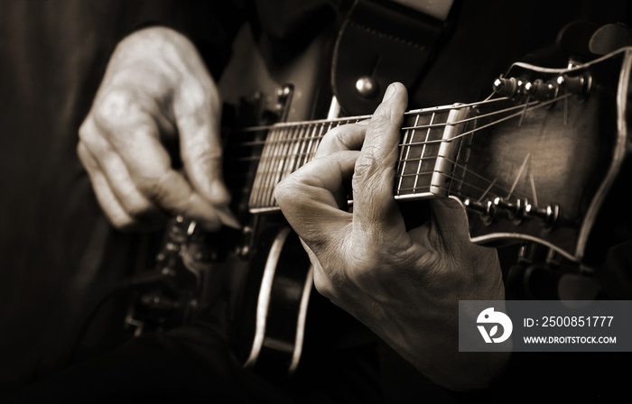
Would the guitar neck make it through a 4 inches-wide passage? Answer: Yep.
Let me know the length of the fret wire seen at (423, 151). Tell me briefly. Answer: Roughly 1.9 inches.
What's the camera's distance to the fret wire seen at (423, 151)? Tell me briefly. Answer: 23.5 inches.
